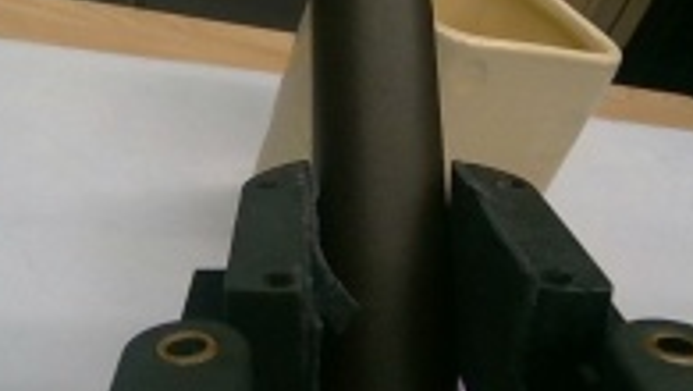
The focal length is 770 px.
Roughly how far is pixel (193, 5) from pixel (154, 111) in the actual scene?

126.7 cm

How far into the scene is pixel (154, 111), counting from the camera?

34.0 cm

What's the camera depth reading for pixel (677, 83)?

146.5 cm

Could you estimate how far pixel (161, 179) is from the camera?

30.0 cm

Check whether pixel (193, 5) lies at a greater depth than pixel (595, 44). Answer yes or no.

yes

